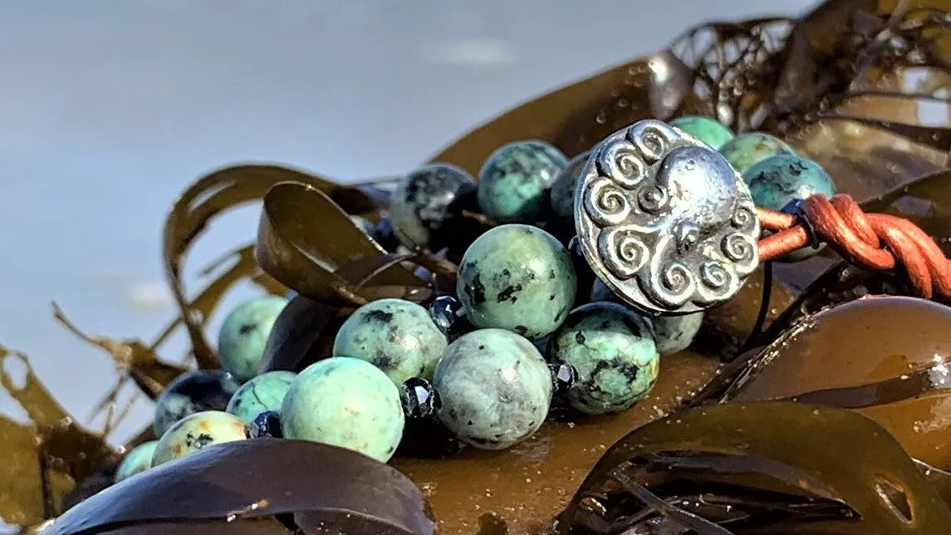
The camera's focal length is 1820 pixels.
(1) How far are pixel 452,317 and the silver round clasp at 666,219 from each other?
Solution: Around 0.8 inches
(2) Tell me: the turquoise bead at 345,408 or pixel 22,493, which is nearer the camera?
Solution: The turquoise bead at 345,408
(3) Depth estimate for the silver round clasp at 666,219, please.
Solution: Around 6.1 inches
